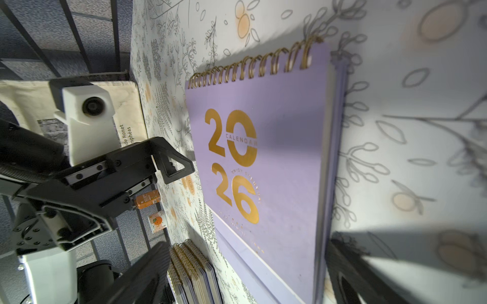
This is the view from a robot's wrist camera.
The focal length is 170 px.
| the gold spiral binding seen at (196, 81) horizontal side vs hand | left |
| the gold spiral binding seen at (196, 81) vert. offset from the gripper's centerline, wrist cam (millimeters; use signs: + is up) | 74 |
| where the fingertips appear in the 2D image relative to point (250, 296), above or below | above |
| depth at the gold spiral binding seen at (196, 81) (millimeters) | 150 |
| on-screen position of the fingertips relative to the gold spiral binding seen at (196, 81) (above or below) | below |
